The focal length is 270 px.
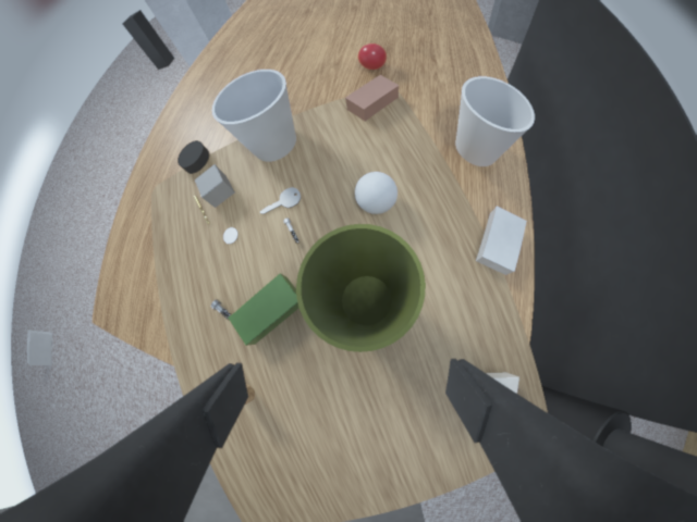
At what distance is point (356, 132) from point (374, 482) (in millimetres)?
405

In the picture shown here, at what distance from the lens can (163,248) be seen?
0.308m

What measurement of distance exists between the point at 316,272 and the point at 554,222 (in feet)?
2.068

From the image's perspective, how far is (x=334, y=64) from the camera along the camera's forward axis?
13.84 inches

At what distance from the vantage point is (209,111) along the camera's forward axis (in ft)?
1.175

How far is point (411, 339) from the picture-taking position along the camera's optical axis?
0.254 meters

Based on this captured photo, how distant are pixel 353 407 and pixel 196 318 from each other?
202mm

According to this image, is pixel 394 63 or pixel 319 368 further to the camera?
pixel 394 63

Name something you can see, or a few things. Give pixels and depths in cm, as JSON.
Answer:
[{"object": "cup", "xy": [361, 287], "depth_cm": 26.6}, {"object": "coin", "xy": [230, 235], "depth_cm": 29.7}, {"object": "ball", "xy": [376, 193], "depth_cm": 24.8}, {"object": "bolt", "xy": [291, 230], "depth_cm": 28.5}, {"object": "block", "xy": [265, 310], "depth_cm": 25.2}, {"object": "key", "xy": [285, 200], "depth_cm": 29.8}]

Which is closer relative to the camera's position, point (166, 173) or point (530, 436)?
point (530, 436)

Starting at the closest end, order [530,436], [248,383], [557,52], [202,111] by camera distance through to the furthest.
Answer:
1. [530,436]
2. [248,383]
3. [202,111]
4. [557,52]

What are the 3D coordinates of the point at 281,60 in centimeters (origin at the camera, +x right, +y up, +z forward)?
(-11.5, 34.4, 37.0)

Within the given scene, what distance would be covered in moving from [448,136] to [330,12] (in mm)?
411

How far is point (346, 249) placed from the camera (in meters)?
0.196

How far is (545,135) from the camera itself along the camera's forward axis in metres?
0.555

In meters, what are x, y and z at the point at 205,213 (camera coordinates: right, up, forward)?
(-0.182, 0.060, 0.311)

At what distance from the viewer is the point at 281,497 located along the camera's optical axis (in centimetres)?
22.3

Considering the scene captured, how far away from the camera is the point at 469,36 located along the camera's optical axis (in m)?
0.351
